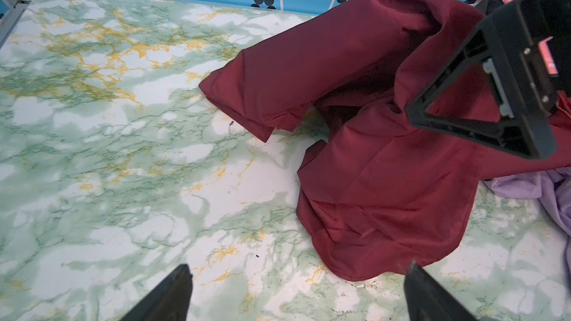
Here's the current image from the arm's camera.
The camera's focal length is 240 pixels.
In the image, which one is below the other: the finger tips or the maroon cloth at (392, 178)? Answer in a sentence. The finger tips appear below the maroon cloth at (392, 178) in the image.
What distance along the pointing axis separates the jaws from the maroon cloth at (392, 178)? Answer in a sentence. The maroon cloth at (392, 178) lies ahead of the gripper tips, along the gripper axis, by 115 mm.
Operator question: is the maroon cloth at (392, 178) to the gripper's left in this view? No
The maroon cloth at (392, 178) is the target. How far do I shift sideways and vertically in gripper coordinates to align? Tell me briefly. You'd move 91 mm to the right and 36 mm down.
